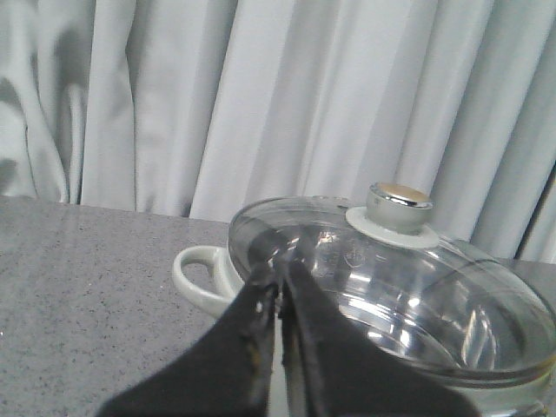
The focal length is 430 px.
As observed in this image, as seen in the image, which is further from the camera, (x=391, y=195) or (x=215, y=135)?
(x=215, y=135)

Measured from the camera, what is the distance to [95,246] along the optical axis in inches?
21.49

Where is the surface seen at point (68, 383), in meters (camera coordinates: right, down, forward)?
(-0.166, 0.151, 0.340)

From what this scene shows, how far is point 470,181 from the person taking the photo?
76.0cm

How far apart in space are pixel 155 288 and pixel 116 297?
0.045 metres

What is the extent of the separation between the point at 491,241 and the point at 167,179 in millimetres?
604

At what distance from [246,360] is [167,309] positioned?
41.9cm

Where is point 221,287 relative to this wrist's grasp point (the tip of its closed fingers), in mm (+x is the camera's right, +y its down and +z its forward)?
(-37, 31, 166)

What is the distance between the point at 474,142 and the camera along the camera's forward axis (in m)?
0.747

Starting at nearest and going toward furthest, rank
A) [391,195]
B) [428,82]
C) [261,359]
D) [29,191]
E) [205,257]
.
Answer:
[261,359] < [391,195] < [205,257] < [29,191] < [428,82]

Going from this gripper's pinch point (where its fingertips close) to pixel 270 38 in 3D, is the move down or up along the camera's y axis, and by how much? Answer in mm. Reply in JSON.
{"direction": "up", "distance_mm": 244}

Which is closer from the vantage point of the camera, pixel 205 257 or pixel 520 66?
pixel 205 257

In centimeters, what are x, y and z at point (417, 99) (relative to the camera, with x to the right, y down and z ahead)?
(22.5, -14.9, 69.8)

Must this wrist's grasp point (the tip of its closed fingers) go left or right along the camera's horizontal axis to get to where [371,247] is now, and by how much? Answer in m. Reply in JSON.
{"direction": "right", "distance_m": 0.064}

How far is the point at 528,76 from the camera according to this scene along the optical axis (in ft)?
2.277

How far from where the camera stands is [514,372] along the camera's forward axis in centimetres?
23.0

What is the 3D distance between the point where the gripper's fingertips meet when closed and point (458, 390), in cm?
14.7

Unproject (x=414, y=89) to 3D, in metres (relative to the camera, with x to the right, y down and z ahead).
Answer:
(0.212, -0.158, 0.670)

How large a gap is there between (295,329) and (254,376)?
0.073 feet

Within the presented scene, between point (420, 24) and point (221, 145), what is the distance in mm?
337

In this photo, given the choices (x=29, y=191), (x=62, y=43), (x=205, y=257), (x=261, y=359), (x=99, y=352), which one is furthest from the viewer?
(x=29, y=191)

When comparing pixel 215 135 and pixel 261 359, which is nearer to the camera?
pixel 261 359

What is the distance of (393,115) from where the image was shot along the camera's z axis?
0.664 m

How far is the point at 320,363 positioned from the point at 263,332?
15 millimetres

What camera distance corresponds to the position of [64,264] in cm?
49.5

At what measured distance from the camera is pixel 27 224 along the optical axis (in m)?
0.561

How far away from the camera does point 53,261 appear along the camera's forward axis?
496 millimetres
